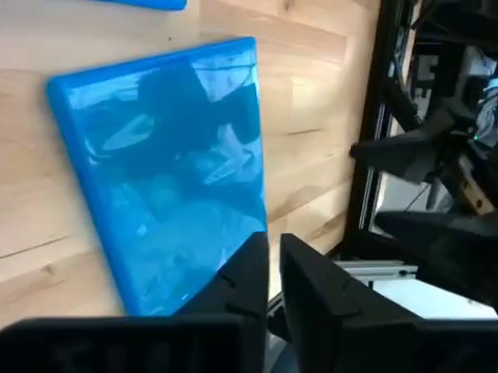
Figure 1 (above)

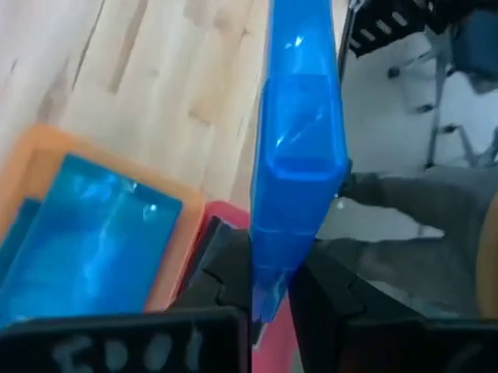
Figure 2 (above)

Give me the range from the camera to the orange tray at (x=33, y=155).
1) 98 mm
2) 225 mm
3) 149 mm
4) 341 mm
4
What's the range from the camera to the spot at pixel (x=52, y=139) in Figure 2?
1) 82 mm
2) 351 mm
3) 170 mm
2
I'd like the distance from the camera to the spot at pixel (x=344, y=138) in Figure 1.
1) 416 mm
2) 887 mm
1
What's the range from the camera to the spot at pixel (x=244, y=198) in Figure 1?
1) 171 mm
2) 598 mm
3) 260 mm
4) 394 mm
3
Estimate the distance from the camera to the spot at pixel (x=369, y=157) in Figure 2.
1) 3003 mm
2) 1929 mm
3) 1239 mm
2
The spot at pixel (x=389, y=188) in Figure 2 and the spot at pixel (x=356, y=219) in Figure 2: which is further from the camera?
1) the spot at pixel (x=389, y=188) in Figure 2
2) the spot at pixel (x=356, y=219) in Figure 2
2
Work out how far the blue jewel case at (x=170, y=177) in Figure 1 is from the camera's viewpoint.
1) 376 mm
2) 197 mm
2
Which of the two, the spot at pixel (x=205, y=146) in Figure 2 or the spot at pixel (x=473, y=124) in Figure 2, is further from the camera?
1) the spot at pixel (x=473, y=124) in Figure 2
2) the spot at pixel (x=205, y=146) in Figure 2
1
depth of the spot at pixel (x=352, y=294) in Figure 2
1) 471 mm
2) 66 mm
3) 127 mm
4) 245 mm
2
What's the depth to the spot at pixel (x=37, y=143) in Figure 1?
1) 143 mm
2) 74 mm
1
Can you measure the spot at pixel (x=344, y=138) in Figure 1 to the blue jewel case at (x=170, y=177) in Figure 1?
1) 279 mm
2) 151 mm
1
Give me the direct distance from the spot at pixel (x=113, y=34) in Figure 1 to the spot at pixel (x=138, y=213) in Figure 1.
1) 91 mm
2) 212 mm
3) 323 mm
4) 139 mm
1
